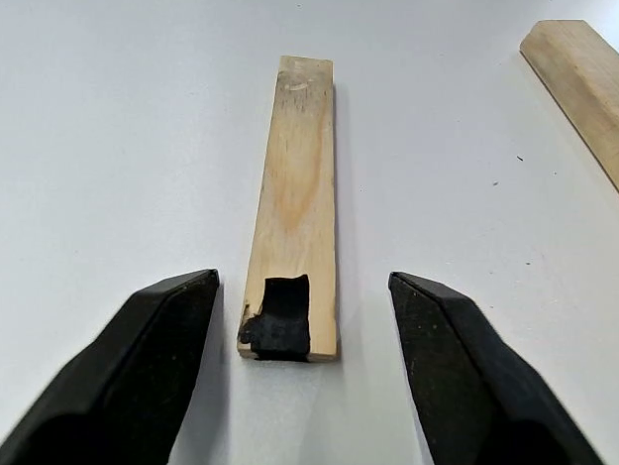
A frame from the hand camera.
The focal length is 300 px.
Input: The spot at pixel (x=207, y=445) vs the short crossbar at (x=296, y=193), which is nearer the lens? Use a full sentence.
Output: Of the short crossbar at (x=296, y=193) and the spot at pixel (x=207, y=445), the one nearer the lens is the spot at pixel (x=207, y=445).
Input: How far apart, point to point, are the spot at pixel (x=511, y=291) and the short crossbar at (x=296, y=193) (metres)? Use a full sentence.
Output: The Euclidean distance from the spot at pixel (x=511, y=291) to the short crossbar at (x=296, y=193) measures 0.086m.
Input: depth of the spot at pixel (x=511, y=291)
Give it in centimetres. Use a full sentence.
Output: In camera coordinates, the spot at pixel (x=511, y=291) has a depth of 10.8cm.
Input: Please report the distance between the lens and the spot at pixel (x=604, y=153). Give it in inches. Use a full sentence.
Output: The spot at pixel (x=604, y=153) sits 5.7in from the camera.
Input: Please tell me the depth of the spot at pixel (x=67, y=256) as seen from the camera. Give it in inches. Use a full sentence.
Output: Seen from the camera, the spot at pixel (x=67, y=256) lies at a depth of 4.1in.
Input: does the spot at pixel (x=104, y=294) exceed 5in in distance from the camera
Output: No.
